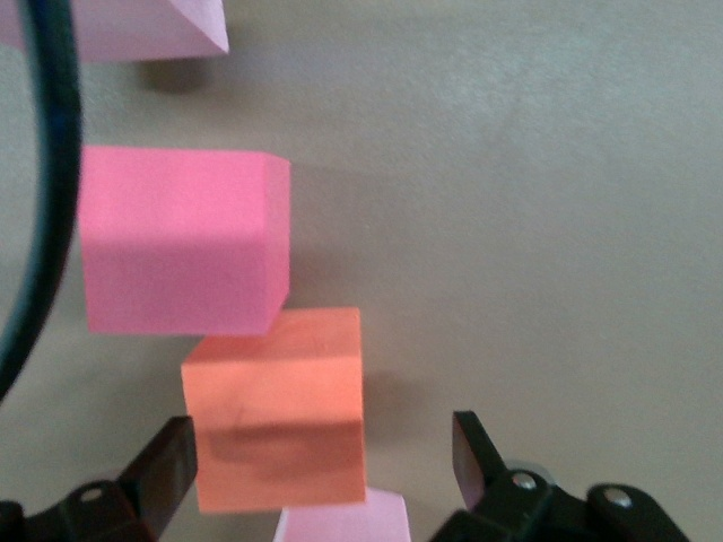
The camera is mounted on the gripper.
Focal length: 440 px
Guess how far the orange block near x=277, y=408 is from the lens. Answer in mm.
~152 millimetres
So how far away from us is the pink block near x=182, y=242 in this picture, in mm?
~139 millimetres
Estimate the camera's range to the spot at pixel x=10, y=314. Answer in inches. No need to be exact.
~8 inches
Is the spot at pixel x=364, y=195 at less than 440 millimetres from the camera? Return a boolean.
true
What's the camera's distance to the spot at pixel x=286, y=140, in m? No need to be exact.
~0.19 metres
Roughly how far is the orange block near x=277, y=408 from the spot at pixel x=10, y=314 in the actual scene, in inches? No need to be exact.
~6 inches
